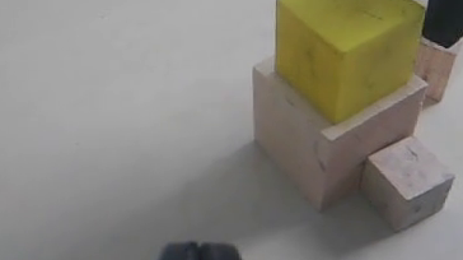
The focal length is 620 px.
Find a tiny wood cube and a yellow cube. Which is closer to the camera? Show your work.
Tiny wood cube: at (406, 182), depth ≈ 39.8 cm
Yellow cube: at (349, 29), depth ≈ 33.9 cm
Comparison: 33.9 < 39.8
Closer: yellow cube
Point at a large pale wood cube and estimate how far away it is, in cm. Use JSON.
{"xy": [321, 154], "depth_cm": 38.8}
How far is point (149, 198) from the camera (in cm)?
45.1
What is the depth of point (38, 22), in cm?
58.6
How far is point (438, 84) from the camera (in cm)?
48.0
